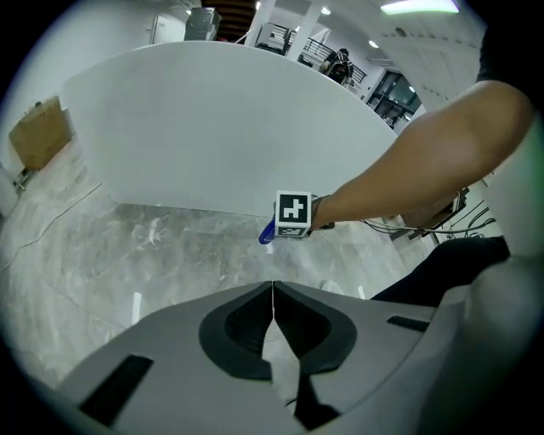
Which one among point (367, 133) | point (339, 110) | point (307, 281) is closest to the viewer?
point (339, 110)

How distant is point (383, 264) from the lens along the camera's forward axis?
2.396 ft

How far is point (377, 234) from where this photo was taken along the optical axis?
35.45 inches

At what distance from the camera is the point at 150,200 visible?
0.43 metres

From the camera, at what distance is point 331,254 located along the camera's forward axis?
63.4cm

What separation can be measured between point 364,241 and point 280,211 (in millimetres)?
874

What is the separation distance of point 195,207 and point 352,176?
0.66 metres

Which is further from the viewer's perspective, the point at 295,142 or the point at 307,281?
the point at 307,281

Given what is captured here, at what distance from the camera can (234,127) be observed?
0.27 m

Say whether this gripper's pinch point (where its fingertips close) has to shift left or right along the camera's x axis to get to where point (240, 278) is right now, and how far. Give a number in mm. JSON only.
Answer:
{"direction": "left", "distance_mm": 116}

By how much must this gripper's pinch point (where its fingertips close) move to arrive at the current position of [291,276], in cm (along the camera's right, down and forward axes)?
(7.8, 18.8, 39.3)

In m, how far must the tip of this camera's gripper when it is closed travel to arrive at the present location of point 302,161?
0.37

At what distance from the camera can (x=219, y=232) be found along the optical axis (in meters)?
0.51

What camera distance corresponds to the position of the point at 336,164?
396 mm

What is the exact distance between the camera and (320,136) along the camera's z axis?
0.31 meters

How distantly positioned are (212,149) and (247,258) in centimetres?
40.0

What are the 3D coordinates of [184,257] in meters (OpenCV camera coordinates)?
(-0.313, 0.142, 0.410)

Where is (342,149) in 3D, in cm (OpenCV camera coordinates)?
(22.5, -21.8, 34.4)

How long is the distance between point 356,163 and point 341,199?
0.31 meters

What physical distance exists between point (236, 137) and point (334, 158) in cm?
30.8

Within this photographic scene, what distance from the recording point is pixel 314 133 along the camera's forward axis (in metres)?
0.30

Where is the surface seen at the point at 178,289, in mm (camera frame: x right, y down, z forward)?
(-310, 239, 345)

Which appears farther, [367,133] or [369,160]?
[369,160]

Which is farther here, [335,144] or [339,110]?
[335,144]

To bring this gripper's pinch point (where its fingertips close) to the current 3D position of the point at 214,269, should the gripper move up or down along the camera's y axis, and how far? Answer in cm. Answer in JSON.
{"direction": "down", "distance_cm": 13.3}

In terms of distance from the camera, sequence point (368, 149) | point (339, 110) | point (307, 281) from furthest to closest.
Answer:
point (307, 281) > point (368, 149) > point (339, 110)

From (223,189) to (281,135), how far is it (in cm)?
27.6
